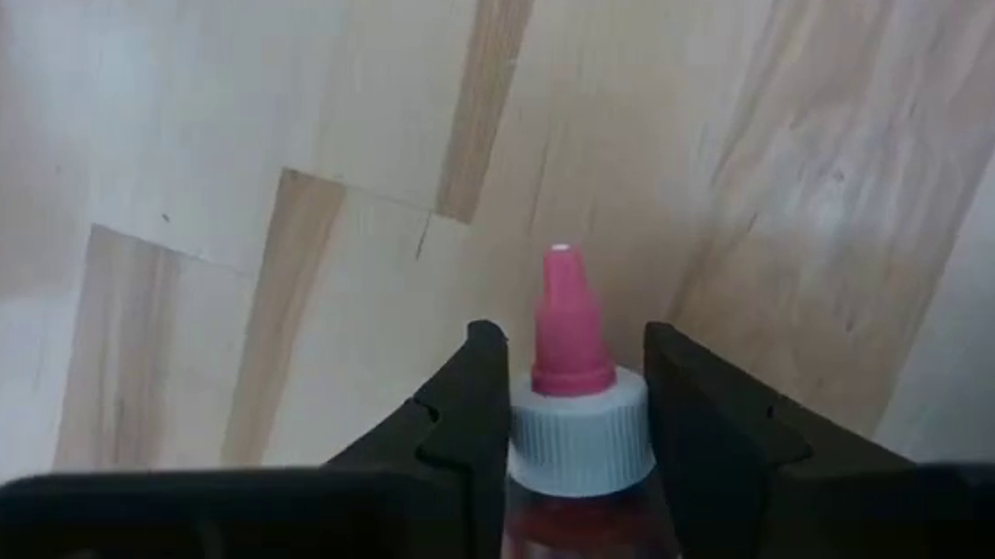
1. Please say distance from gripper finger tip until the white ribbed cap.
0.8 inches
